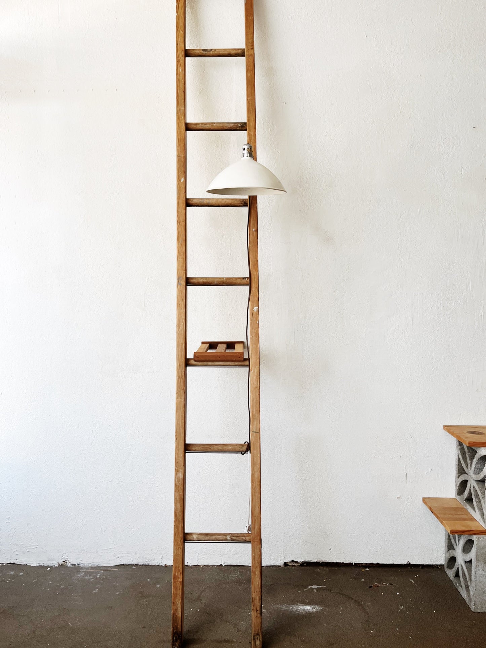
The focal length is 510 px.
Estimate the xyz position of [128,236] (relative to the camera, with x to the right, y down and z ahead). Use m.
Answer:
(-0.58, -0.44, 2.59)

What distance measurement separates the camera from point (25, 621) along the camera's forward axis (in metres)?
2.23

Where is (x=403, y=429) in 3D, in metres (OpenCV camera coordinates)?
(0.82, 0.54, 2.62)

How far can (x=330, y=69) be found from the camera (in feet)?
8.23

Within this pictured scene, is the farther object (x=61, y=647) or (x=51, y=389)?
(x=51, y=389)

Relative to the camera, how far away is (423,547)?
2.65m

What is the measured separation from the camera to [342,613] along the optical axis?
2287mm

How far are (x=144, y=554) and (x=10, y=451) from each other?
2.91ft

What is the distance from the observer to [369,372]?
8.53 ft

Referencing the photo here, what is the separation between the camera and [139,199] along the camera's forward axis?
102 inches

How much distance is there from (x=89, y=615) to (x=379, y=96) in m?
2.77

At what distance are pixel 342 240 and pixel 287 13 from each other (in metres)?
1.14

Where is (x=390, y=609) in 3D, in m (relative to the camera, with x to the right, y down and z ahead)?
(0.67, 1.29, 2.31)

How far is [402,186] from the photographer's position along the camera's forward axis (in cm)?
253

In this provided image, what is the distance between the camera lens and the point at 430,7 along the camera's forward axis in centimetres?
247

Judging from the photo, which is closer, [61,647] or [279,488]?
[61,647]

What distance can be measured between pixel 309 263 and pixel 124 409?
121cm

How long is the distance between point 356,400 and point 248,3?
199 cm

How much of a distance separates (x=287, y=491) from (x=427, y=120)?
1.99 metres

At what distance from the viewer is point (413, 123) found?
98.8 inches
